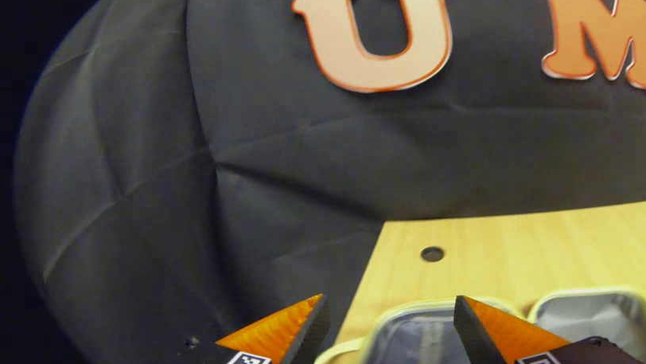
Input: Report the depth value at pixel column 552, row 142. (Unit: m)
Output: 0.371 m.
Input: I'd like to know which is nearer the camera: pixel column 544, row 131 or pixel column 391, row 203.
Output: Pixel column 544, row 131.
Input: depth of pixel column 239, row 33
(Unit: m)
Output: 0.492 m.
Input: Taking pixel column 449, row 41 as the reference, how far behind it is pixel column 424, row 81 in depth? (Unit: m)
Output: 0.077 m.
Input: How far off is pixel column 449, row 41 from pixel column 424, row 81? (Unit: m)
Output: 0.106 m.
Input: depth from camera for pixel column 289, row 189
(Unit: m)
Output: 0.705 m.
